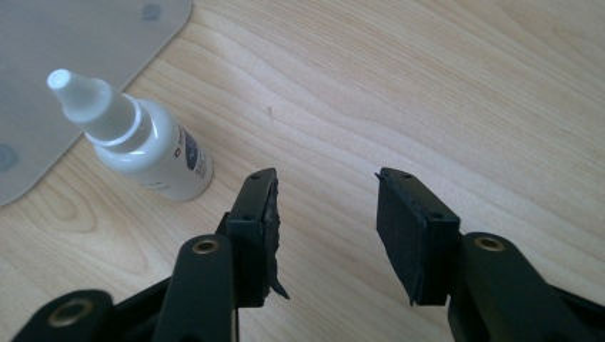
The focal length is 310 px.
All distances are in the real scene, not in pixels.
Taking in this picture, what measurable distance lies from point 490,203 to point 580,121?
0.069 meters

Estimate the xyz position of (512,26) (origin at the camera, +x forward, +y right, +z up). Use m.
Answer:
(0.182, 0.124, 0.086)

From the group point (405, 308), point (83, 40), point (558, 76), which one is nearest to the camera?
point (405, 308)

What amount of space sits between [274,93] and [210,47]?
5.2cm

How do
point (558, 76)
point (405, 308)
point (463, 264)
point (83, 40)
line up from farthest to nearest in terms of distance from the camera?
1. point (83, 40)
2. point (558, 76)
3. point (405, 308)
4. point (463, 264)

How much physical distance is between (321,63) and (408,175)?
0.356 ft

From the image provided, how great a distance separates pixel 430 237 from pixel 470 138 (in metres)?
0.113

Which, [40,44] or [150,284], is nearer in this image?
[150,284]

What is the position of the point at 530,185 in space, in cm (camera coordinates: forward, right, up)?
(15.3, 11.3, -0.7)

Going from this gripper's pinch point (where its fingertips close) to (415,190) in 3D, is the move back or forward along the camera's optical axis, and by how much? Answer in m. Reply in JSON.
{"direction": "back", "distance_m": 0.027}

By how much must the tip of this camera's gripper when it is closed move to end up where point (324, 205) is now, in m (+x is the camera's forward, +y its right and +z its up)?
(0.042, 0.002, -0.011)

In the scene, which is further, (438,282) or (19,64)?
(19,64)

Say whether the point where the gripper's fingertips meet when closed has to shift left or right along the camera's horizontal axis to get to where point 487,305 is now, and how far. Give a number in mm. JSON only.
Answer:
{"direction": "right", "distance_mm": 24}

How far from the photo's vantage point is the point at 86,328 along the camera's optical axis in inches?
1.95

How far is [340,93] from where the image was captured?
0.173 meters

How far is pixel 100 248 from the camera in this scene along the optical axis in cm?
15.3

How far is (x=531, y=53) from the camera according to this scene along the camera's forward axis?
0.176m

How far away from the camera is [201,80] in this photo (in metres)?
0.180

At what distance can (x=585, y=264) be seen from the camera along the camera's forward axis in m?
0.141

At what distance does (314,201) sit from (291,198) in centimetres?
1.2

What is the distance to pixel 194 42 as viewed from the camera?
18.9cm

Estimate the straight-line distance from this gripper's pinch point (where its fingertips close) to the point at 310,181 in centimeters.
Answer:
4.6

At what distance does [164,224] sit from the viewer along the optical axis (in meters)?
0.155

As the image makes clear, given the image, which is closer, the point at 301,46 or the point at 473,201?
the point at 473,201

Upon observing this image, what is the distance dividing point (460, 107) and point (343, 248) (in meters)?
0.099

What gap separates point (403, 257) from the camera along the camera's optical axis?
0.276ft

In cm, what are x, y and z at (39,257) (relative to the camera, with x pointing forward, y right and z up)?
(15.3, -13.1, -4.3)
